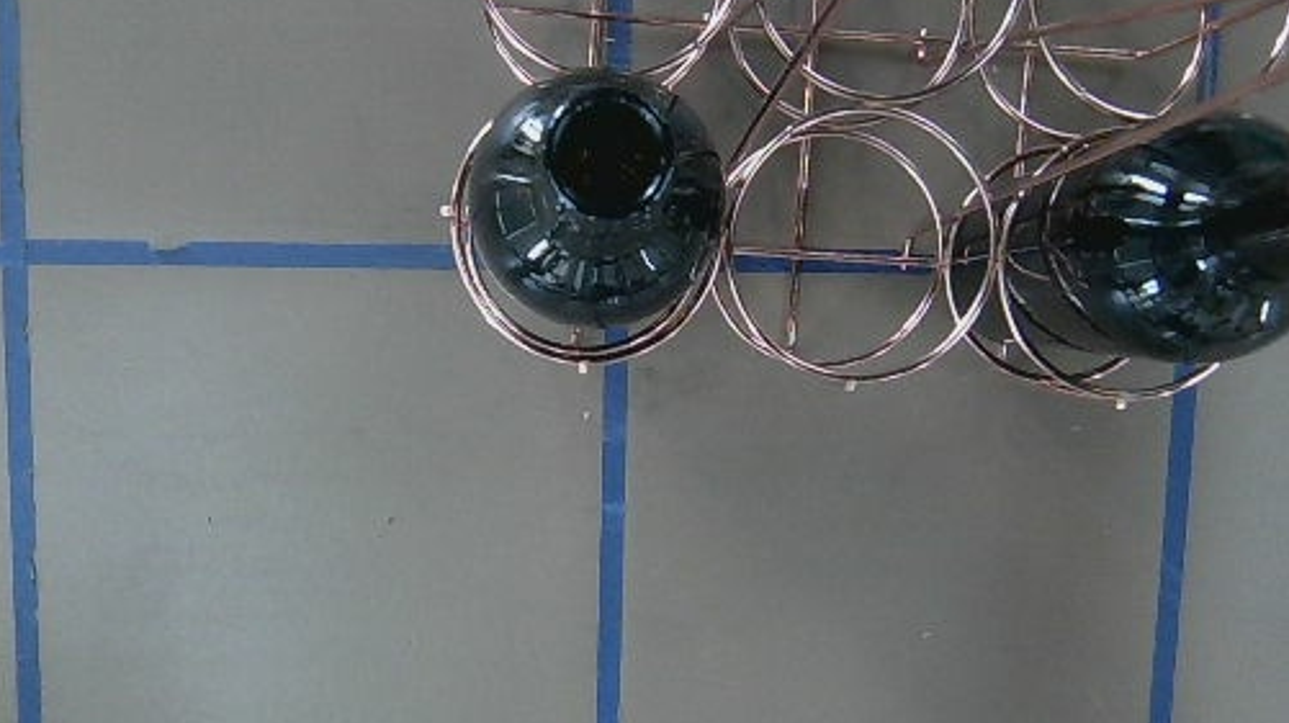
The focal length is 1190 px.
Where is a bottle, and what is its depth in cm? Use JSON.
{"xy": [593, 189], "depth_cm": 23.1}
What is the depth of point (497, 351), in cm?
49.0
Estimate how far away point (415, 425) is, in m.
0.492
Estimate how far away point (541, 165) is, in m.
0.233
